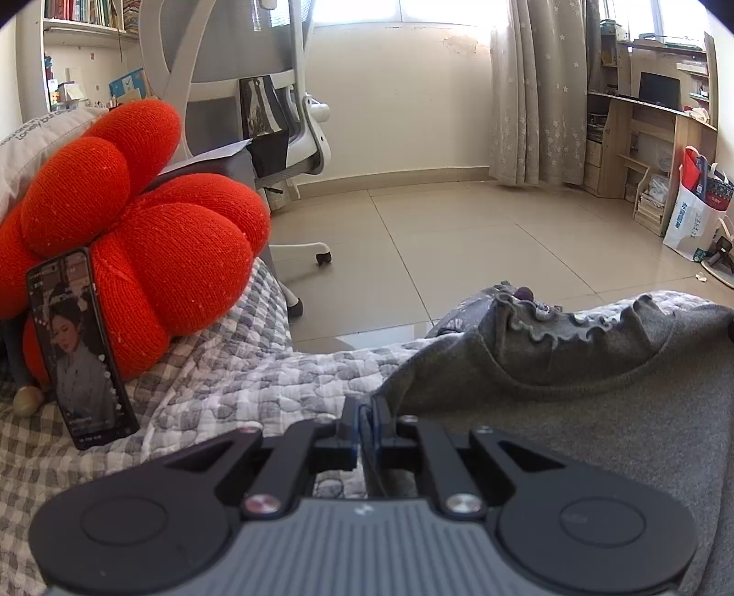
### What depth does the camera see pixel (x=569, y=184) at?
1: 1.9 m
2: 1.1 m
1

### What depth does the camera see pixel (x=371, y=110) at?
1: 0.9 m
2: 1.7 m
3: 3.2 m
2

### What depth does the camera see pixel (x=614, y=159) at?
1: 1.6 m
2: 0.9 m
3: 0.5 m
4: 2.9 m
1

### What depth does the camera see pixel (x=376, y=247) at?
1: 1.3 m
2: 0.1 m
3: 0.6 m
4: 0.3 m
1

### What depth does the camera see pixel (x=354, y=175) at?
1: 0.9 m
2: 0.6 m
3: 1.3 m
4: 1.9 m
4

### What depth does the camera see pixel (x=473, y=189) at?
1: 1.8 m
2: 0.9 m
1

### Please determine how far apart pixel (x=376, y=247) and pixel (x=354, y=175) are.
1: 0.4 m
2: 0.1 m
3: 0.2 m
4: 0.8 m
4

